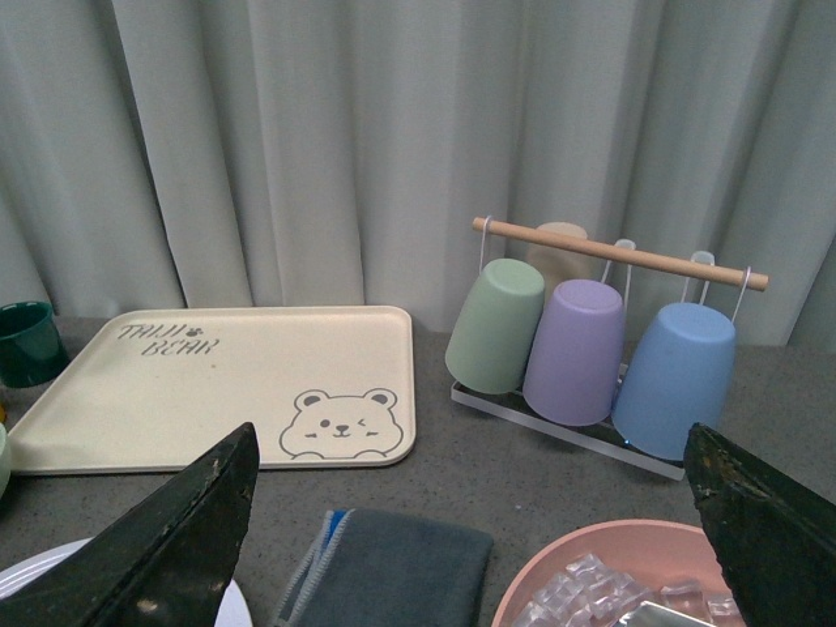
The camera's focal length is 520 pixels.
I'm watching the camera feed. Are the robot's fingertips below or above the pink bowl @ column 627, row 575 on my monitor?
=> above
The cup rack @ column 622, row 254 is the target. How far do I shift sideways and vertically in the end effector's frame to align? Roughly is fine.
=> right 18 cm, down 12 cm
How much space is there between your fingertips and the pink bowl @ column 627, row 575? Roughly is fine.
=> 25 cm
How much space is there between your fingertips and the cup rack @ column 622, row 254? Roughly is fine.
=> 43 cm
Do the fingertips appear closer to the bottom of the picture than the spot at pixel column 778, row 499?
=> no
